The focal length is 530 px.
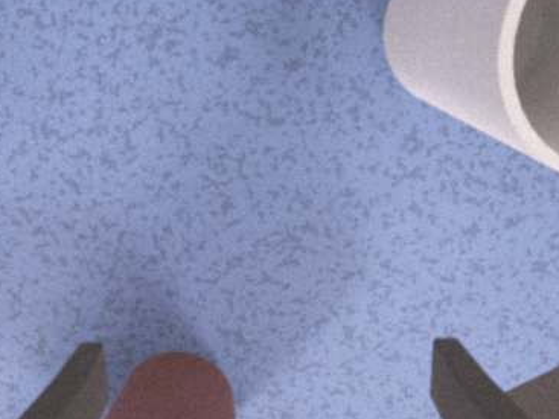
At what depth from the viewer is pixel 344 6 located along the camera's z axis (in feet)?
0.709

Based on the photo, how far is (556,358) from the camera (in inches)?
11.04

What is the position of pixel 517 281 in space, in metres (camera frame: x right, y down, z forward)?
(0.113, 0.034, 0.264)

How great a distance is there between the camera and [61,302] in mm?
260

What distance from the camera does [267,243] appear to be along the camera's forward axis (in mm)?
252

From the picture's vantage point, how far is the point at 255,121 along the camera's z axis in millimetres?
232

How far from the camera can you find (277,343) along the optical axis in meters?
0.272

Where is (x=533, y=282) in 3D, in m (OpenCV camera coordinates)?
(0.121, 0.034, 0.265)

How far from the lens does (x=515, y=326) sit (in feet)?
0.896

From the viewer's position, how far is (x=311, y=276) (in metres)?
0.259

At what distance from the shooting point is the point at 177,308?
263mm
